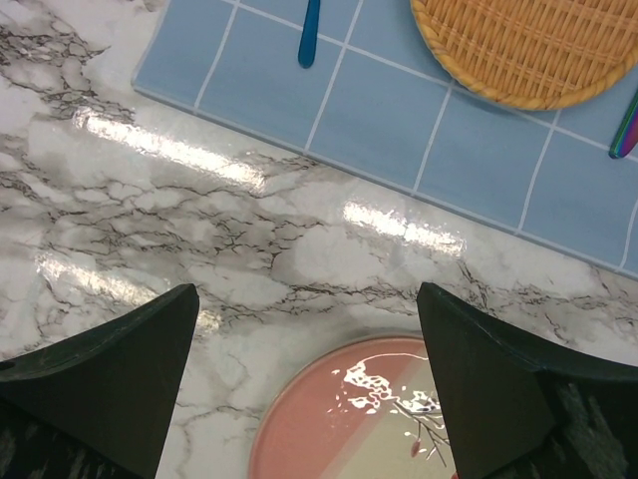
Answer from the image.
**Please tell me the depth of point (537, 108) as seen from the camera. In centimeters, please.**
about 26.2 cm

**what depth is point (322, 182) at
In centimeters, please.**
about 28.7 cm

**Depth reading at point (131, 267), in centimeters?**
about 28.8 cm

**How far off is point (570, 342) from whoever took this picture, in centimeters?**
about 29.9 cm

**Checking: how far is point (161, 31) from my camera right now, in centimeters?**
about 27.5 cm

